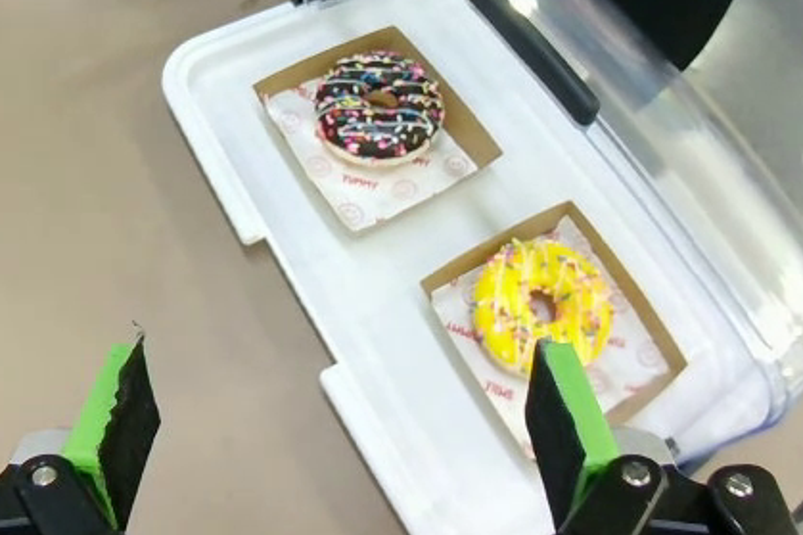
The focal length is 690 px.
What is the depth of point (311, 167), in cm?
49.5
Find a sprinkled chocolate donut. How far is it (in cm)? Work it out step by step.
Position in the image: (378, 102)
Edges: (317, 109), (443, 109)
Apparent size = 443 − 317 = 126 px
Real size ≈ 9.1 cm
Depth = focal length × real size / apparent size = 690 × 9.1 / 126 = 49.8 cm
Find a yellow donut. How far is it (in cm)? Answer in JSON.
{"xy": [545, 267], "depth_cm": 43.1}
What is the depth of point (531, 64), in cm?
31.6
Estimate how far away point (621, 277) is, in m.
0.441
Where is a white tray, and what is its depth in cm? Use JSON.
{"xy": [460, 486], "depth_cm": 38.6}
